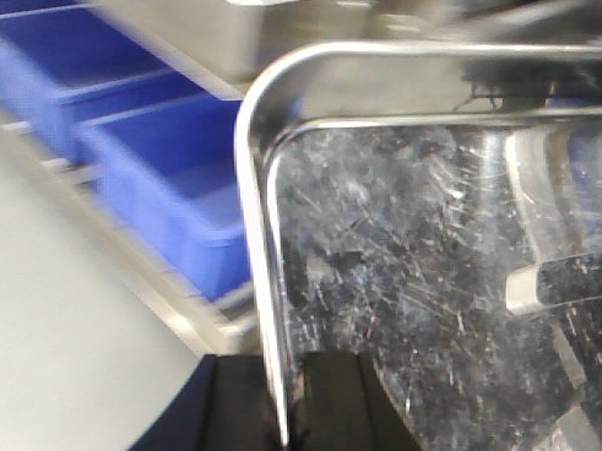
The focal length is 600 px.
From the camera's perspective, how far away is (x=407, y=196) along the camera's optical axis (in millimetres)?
187

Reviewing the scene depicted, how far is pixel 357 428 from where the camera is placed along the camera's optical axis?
9.2 cm

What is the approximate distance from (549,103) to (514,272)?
68 mm

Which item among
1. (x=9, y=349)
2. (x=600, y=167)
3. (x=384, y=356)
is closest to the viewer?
(x=384, y=356)

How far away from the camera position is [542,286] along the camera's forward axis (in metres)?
0.198

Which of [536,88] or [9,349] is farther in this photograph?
[9,349]

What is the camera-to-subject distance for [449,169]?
197 millimetres

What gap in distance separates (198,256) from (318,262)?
0.707 meters

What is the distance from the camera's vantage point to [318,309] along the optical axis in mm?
166

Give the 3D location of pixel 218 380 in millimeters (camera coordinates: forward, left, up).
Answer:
(107, 15, -27)

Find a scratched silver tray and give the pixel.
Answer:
(450,256)

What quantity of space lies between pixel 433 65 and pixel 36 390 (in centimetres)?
98.3

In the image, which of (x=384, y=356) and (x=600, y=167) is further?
(x=600, y=167)

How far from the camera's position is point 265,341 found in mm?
123

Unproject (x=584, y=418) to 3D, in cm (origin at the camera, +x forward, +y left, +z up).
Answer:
(19.0, -8.5, -5.8)

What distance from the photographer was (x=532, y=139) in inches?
8.45

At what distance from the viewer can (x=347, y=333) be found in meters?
0.166

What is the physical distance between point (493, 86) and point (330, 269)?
0.295 feet
